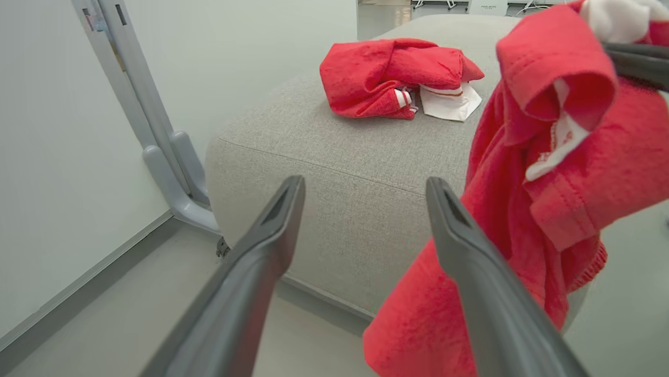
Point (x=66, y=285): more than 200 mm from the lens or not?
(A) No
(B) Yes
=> B
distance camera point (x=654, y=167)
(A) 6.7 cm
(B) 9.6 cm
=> B
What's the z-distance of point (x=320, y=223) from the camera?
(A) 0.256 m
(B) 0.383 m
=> B
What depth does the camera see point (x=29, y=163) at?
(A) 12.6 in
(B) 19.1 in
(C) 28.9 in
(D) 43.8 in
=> B
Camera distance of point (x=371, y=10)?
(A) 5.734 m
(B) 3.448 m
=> B
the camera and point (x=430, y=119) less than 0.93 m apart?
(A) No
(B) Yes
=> B
